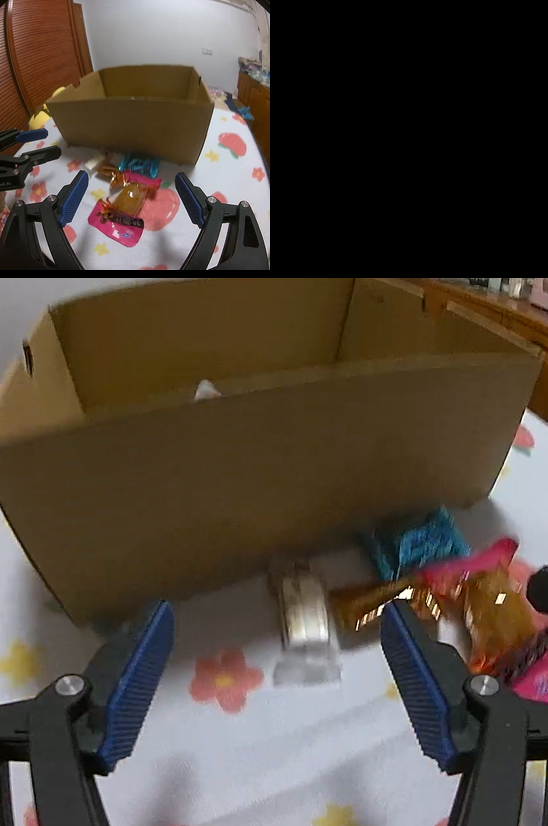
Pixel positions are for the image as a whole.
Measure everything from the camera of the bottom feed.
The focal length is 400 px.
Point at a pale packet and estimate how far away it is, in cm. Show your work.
Location: (306, 630)
Edges: (280, 625), (335, 626)
Apparent size = √((335 - 280)² + (626 - 625)²) = 55 px
Real size ≈ 2.7 cm
Depth = focal length × real size / apparent size = 400 × 2.7 / 55 = 19.6 cm
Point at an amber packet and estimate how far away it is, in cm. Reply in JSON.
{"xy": [491, 617], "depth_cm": 17.4}
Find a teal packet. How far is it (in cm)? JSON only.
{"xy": [417, 542], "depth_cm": 23.0}
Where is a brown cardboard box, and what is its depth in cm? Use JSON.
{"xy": [258, 474], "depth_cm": 17.2}
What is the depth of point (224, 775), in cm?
14.4
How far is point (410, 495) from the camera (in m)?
0.233
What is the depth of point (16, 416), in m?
0.159
